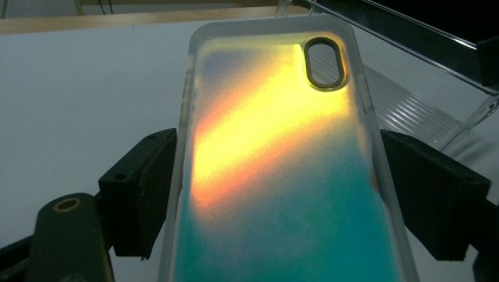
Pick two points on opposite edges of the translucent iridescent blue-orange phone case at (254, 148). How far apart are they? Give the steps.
Actual size ≈ 6.8 cm
Edge pixels: (178, 148), (383, 148)
Size in the image = 383 - 178 = 205 px
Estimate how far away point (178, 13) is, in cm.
43.0
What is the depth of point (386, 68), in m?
0.352
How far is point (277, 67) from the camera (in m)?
0.097
